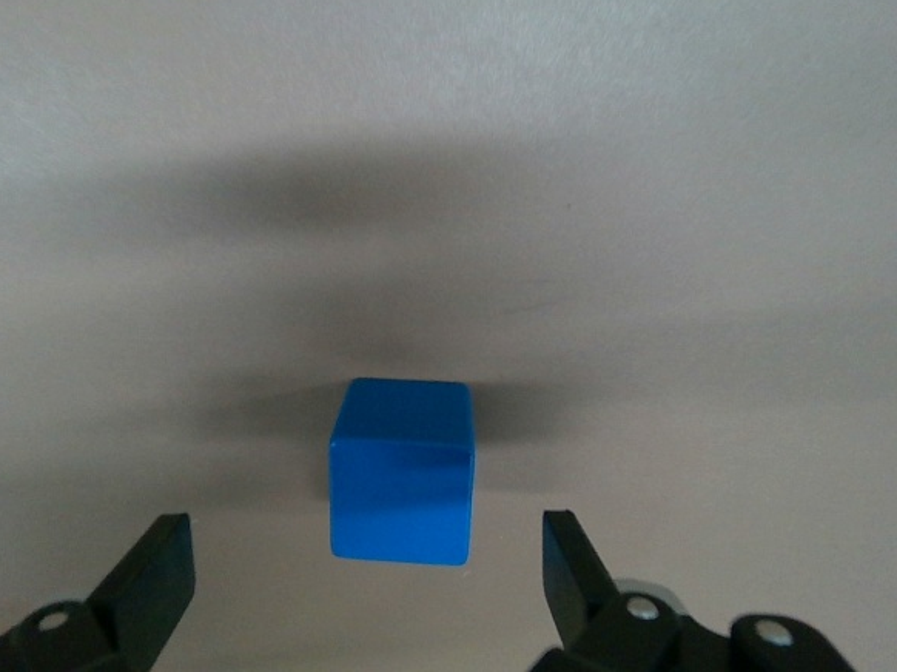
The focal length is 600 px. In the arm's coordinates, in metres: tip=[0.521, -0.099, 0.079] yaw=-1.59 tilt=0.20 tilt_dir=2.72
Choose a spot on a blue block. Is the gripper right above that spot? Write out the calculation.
Blue block: at (403, 467)
Spot straight below the gripper: (385, 434)
Gap right in the image ≈ 0.006 m
Gap up in the image ≈ -0.010 m
Image right, in the arm's axes = (cos(yaw), sin(yaw)) = (cos(-1.59), sin(-1.59)) = (-0.019, -1.000)
Image up, in the arm's axes = (-sin(yaw), cos(yaw)) = (1.000, -0.019)
Move = gap right × image right + gap up × image up = 0.006 × (-0.019, -1.000) + (-0.010) × (1.000, -0.019) = (-0.010, -0.006) m
New position = tip + move = (0.521, -0.099) + (-0.010, -0.006) = (0.511, -0.105) m
Distance to move = √((-0.010)² + (-0.006)²) = 0.012 m
Lined up (within 0.02 m)? 0.012 < 0.02, so yes
